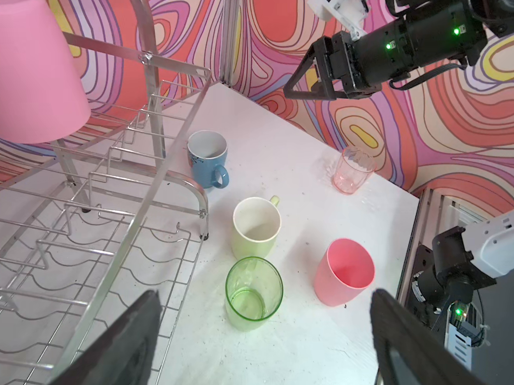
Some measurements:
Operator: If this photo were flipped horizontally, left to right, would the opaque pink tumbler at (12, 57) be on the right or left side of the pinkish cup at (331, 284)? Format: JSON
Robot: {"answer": "right"}
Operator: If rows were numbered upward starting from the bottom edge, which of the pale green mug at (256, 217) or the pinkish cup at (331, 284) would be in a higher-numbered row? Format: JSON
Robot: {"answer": "the pale green mug"}
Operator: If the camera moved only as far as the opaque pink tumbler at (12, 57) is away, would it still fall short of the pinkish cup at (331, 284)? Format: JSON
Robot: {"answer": "yes"}
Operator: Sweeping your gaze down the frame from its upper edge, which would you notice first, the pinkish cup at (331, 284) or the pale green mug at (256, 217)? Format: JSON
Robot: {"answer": "the pale green mug"}
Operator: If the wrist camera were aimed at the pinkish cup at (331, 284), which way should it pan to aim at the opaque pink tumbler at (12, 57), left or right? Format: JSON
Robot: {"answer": "left"}
